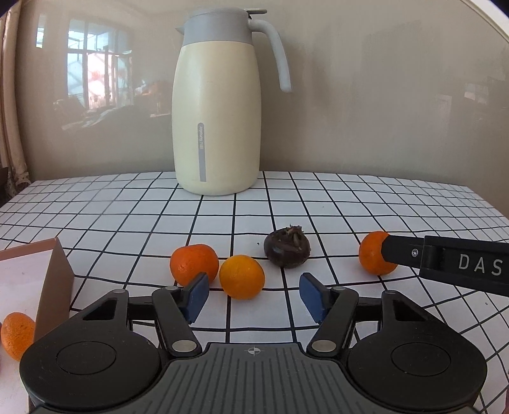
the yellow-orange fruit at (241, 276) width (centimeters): 4
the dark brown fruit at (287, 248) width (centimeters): 4
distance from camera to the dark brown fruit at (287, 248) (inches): 8
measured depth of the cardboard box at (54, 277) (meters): 0.14
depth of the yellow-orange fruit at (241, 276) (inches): 7
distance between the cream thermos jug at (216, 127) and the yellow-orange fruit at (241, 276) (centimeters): 20
